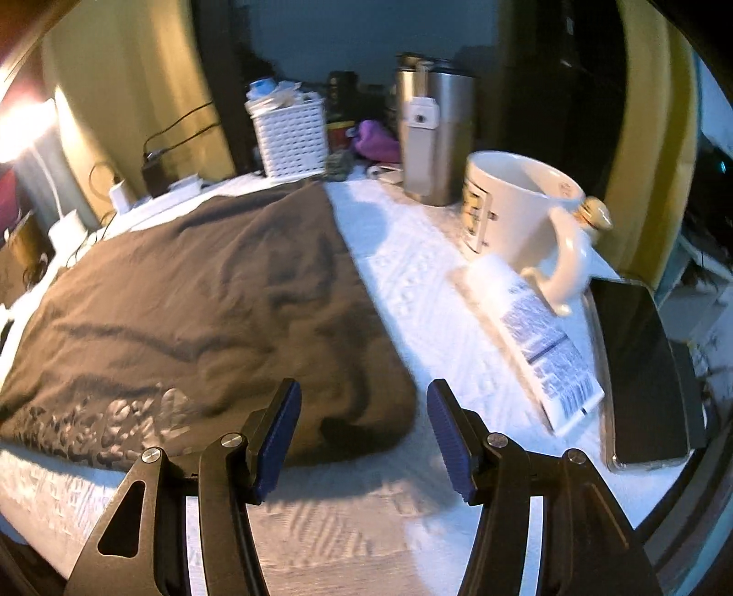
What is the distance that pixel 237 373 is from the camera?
0.505ft

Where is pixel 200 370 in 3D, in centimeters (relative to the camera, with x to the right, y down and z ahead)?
(-10.5, 3.6, 15.7)

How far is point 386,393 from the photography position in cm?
14.3

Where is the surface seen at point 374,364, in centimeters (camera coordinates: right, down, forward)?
(0.6, 2.7, 15.6)

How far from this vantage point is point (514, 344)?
0.487 ft

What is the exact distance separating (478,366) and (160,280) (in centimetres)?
28.9

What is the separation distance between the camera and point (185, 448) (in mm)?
122

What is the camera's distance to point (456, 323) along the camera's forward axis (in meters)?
0.180

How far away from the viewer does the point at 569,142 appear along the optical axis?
0.500m

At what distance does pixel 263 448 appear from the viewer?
0.071 meters

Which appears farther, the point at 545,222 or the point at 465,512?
the point at 545,222

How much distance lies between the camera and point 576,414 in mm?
121

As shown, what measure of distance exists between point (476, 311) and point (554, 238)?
8.0cm

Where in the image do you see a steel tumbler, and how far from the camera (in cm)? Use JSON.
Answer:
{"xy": [435, 137], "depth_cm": 21.7}

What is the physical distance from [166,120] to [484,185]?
1.655 feet

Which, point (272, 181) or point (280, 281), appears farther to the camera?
point (272, 181)

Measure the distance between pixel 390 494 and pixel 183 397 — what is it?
0.133m

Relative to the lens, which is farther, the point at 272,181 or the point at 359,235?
the point at 272,181
